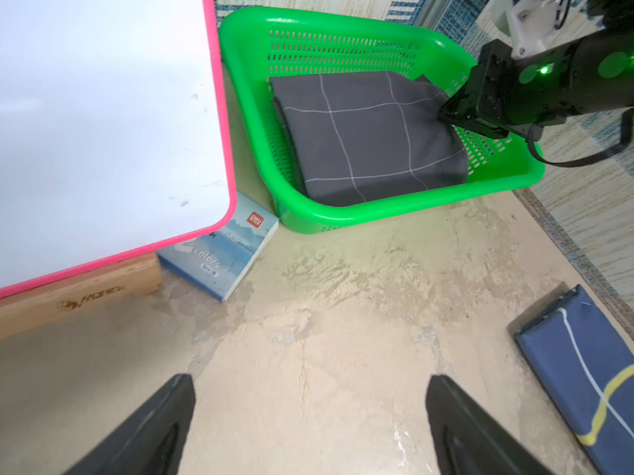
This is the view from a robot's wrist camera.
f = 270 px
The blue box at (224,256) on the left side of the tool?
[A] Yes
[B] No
[A]
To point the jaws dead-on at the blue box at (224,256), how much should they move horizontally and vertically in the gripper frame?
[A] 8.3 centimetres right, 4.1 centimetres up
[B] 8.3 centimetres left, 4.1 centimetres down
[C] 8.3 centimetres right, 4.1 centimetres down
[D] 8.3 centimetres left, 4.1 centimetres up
[B]
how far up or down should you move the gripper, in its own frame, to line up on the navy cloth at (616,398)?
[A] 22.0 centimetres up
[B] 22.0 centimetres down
[B]
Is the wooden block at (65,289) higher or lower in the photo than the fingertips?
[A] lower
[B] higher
[B]
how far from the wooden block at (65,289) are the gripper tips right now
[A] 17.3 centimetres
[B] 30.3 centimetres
[A]
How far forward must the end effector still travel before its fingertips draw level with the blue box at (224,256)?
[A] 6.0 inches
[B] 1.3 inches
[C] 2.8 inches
[A]
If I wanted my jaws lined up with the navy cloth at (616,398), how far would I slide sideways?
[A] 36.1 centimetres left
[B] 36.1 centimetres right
[B]
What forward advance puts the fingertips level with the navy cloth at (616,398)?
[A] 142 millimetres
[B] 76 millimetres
[A]
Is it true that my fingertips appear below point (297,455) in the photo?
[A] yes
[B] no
[B]
